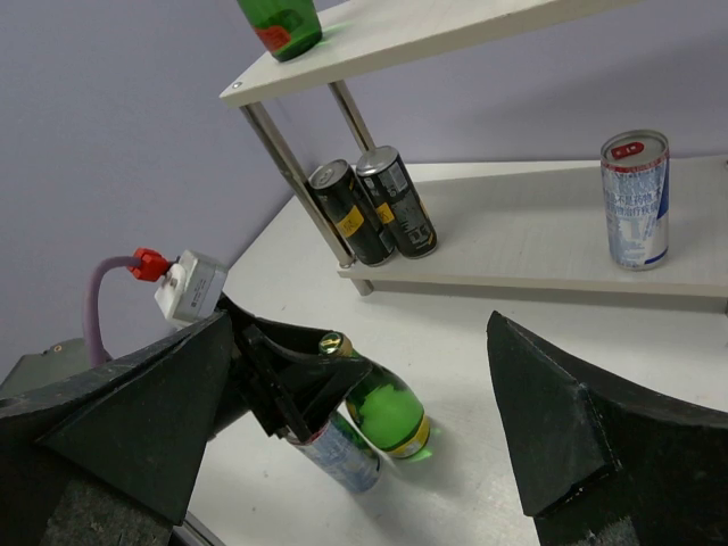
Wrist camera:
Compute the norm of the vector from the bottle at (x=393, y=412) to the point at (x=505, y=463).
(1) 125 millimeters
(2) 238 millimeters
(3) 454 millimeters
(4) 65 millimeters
1

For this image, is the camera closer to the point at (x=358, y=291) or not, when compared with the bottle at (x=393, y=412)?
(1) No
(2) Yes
1

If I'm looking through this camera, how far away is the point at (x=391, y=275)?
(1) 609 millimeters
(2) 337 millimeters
1

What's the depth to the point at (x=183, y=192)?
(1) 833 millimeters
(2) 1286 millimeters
1

